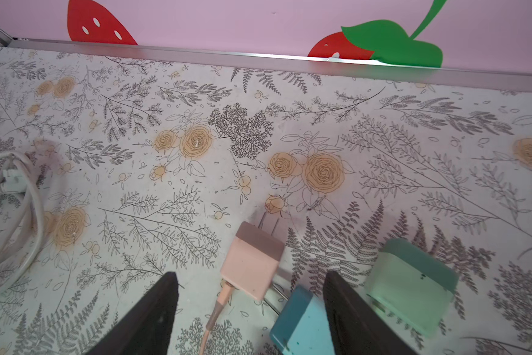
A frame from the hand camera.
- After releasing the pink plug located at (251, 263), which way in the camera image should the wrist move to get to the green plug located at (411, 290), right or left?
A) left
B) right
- B
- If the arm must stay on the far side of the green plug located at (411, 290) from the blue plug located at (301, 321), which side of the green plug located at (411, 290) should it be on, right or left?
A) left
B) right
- B
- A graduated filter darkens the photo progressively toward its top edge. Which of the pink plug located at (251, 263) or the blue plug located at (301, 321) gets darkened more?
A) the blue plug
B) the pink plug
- B
